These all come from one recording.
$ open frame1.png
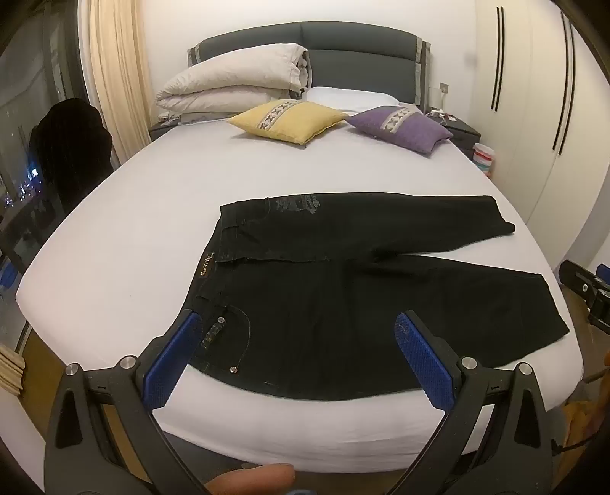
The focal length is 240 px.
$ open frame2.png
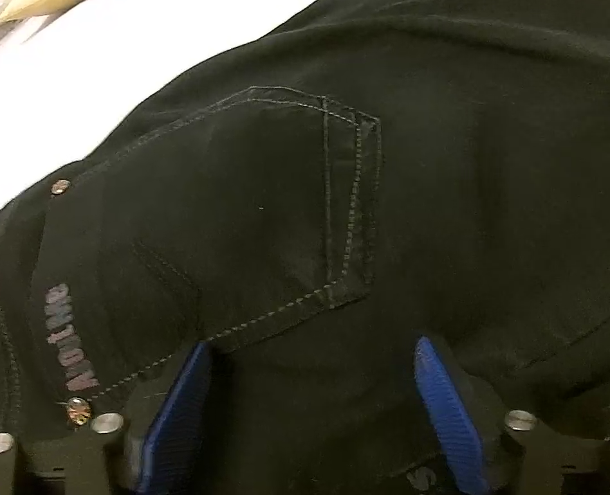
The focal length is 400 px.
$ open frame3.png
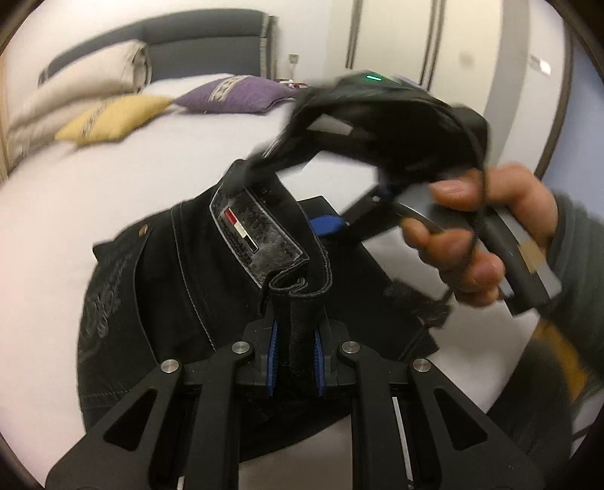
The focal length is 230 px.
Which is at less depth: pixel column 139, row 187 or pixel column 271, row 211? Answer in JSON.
{"answer": "pixel column 271, row 211"}

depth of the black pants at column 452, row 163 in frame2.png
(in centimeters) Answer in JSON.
{"answer_cm": 14.5}

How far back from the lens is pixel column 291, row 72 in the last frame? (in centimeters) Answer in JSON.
{"answer_cm": 176.1}

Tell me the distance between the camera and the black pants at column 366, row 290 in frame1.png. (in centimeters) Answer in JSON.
{"answer_cm": 39.4}

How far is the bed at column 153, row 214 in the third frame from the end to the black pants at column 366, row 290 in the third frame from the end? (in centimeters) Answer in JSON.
{"answer_cm": 64.0}

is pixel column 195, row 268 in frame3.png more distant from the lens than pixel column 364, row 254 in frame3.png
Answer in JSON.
{"answer": false}

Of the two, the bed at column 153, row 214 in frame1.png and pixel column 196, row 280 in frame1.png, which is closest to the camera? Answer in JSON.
{"answer": "pixel column 196, row 280 in frame1.png"}

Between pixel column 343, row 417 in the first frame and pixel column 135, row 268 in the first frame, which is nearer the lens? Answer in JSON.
{"answer": "pixel column 343, row 417 in the first frame"}

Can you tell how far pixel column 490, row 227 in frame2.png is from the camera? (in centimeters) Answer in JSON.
{"answer_cm": 13.4}

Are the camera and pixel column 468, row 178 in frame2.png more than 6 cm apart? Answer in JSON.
{"answer": true}

